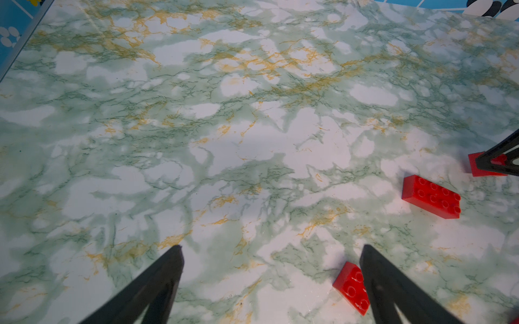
How far forward along the gripper's pointing direction does the long red studded plastic brick located at (x=422, y=192) sit relative to the gripper's fingertips? Roughly is fine. Spell it out.
thirteen centimetres

Where does the long red studded plastic brick located at (x=422, y=192) sit laterally compared with the fingertips? Roughly is fine. Spell it out.
right twenty centimetres

